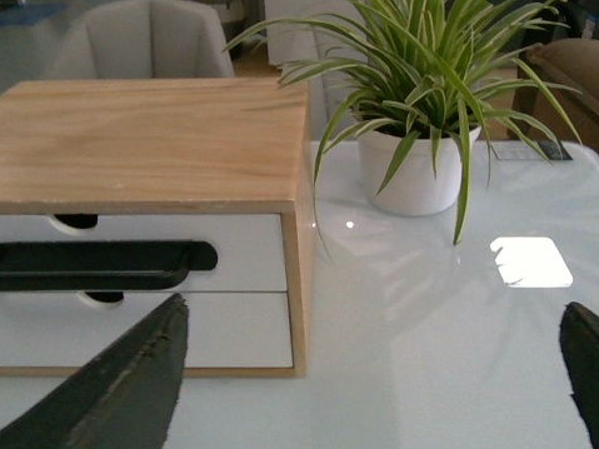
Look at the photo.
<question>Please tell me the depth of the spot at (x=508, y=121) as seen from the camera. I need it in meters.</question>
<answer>0.678 m</answer>
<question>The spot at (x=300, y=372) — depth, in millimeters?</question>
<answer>494 mm</answer>
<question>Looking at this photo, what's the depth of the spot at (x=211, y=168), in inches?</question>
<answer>16.5 in</answer>
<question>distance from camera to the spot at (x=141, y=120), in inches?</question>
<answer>20.1 in</answer>
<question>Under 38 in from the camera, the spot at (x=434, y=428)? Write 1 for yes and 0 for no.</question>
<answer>1</answer>
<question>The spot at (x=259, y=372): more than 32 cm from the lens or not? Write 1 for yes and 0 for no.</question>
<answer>1</answer>
